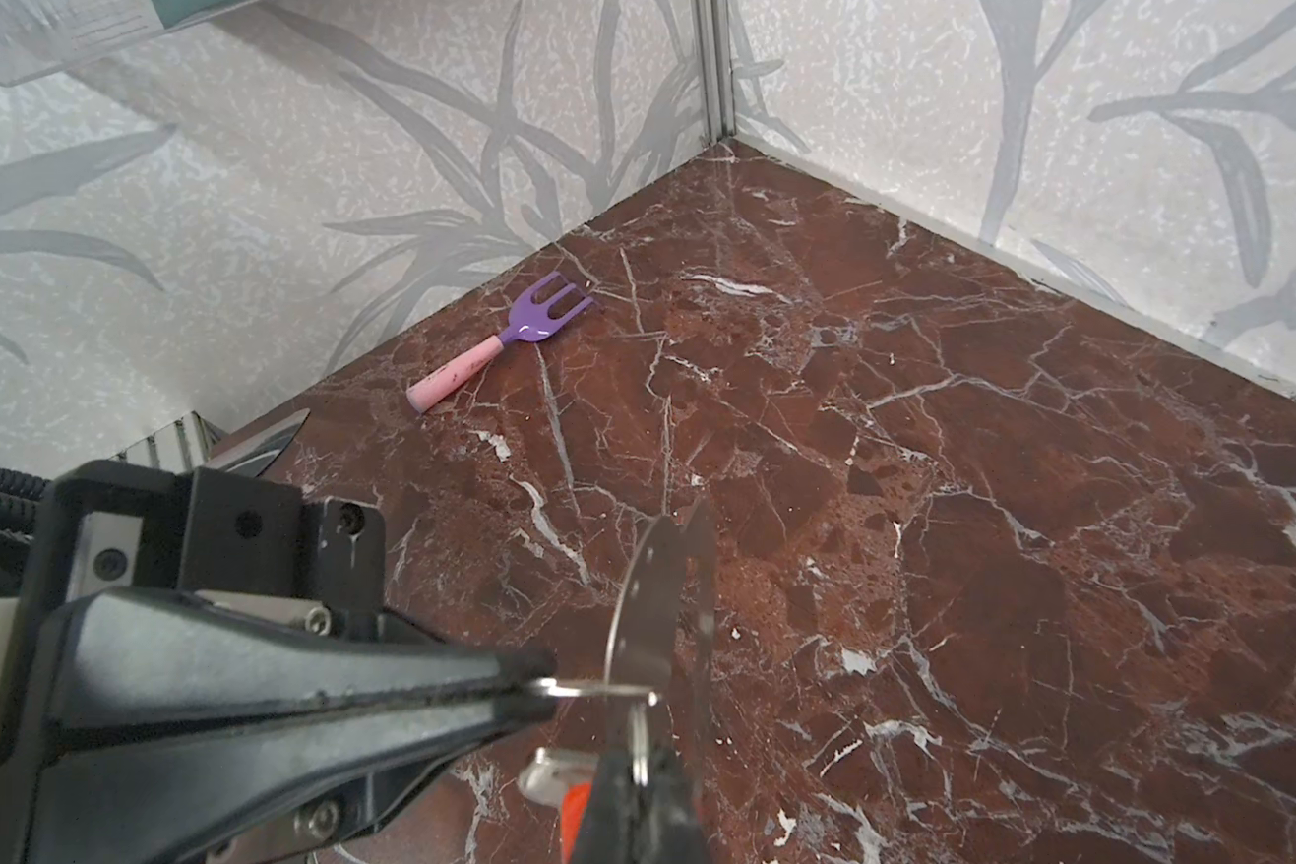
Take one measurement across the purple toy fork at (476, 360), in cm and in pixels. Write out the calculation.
Real span ≈ 20.0 cm
Opposite edges: (416, 408), (574, 284)
Span in pixels = √((574 − 416)² + (408 − 284)²) = 201 px
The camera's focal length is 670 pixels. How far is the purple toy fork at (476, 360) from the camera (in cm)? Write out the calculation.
Depth = focal length × real span ÷ span in pixels = 670 × 20.0 ÷ 201 = 66.7 cm
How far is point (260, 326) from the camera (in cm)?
72.0
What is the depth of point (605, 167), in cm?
86.7
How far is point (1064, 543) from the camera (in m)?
0.449
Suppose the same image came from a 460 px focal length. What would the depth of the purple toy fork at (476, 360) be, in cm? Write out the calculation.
Depth = focal length × real span ÷ span in pixels = 460 × 20.0 ÷ 201 = 45.8 cm
